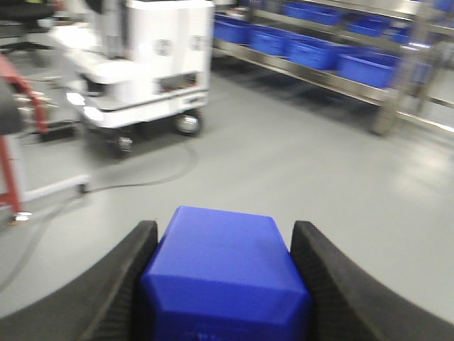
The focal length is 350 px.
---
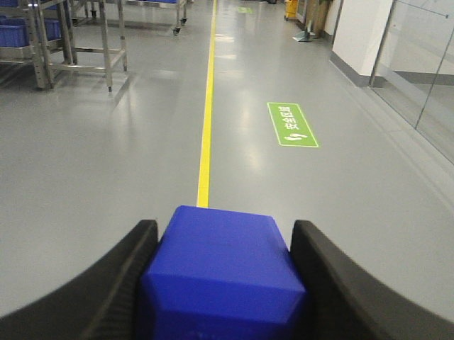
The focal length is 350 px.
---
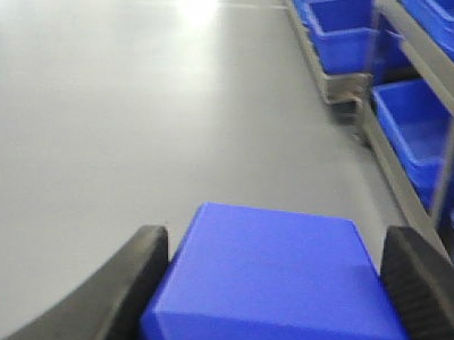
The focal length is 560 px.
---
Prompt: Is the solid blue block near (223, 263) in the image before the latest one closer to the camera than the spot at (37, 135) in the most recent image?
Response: Yes.

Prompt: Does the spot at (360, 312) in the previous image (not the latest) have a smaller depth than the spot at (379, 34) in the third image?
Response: Yes.

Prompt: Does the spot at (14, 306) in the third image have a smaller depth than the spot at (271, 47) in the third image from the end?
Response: Yes.

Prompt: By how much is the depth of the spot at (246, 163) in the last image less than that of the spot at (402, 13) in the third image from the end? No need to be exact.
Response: 1 foot.

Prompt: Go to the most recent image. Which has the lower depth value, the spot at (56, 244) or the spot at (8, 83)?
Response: The spot at (56, 244).

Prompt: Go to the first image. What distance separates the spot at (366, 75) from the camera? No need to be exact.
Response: 8 feet.

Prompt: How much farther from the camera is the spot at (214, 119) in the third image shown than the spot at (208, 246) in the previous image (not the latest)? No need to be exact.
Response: 7 feet.

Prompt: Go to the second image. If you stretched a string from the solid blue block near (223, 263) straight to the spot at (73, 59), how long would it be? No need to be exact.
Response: 12 feet.

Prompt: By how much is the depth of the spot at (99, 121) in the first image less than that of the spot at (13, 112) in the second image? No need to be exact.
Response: 2 feet.

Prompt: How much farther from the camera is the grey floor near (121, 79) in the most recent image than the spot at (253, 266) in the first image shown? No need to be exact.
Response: 7 feet.

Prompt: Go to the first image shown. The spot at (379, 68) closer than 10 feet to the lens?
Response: Yes.

